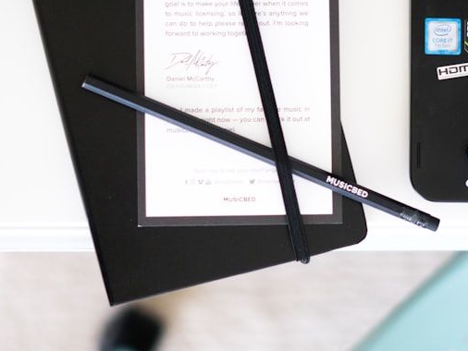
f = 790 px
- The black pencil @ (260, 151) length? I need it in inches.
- 7.5 in
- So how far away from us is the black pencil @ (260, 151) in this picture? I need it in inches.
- 15.6 in
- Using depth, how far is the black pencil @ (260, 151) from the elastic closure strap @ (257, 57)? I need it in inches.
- 1.8 in
